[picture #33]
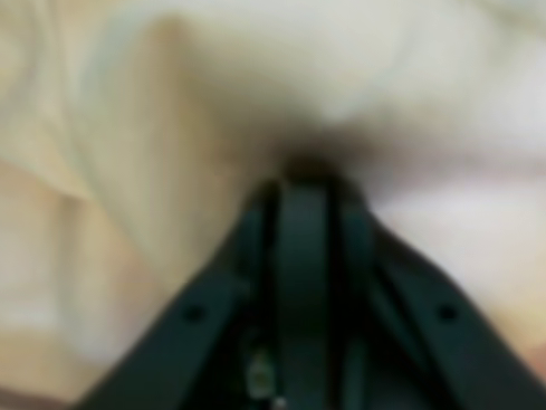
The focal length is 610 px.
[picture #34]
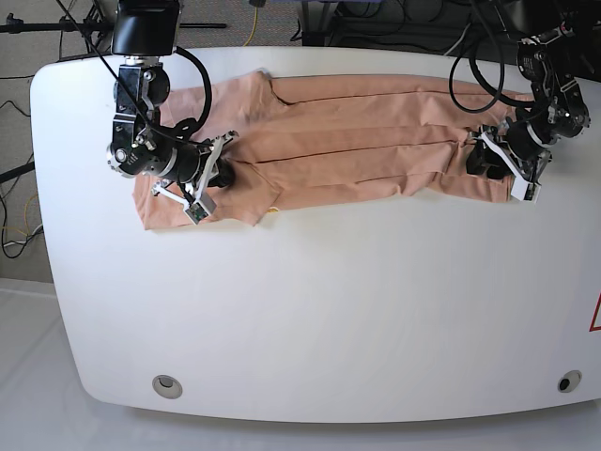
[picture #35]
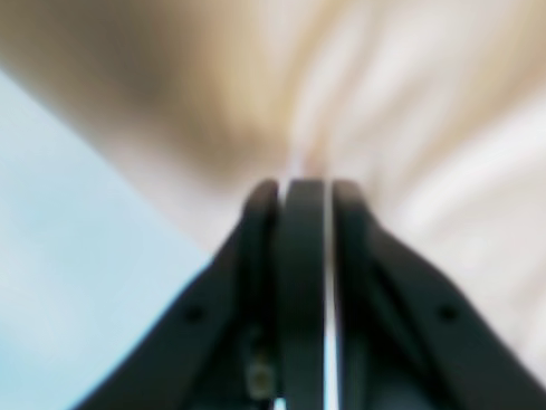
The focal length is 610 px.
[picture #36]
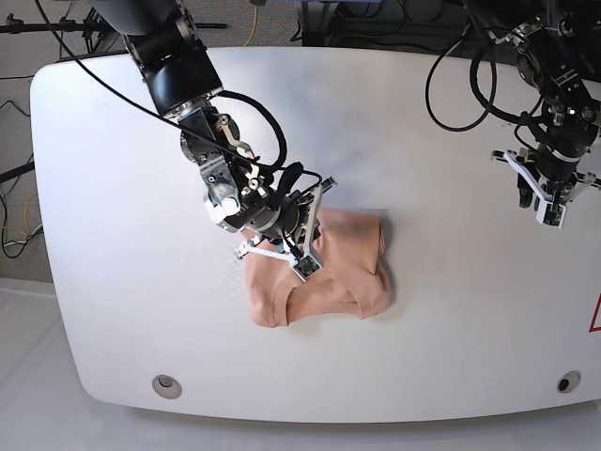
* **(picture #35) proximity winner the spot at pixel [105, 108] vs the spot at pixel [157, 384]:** the spot at pixel [157, 384]
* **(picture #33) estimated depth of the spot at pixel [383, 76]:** 11.8 cm
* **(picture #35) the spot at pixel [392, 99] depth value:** 16.4 cm
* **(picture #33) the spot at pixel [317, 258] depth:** 9.2 cm
